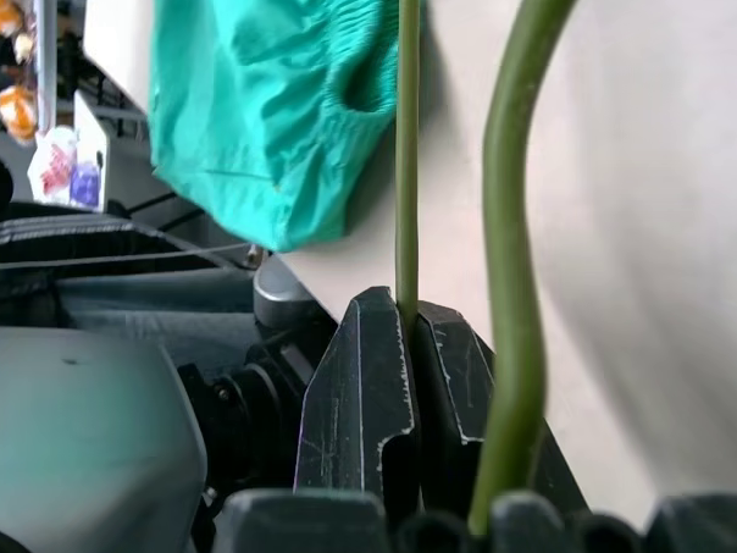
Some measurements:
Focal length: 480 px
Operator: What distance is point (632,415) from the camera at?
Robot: 106 millimeters
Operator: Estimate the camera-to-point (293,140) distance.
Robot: 193 millimeters
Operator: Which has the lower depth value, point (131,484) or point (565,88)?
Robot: Point (565,88)
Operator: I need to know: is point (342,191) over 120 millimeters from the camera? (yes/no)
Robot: Yes
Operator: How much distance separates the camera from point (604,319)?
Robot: 110 millimeters
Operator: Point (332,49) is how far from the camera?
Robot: 172 millimeters
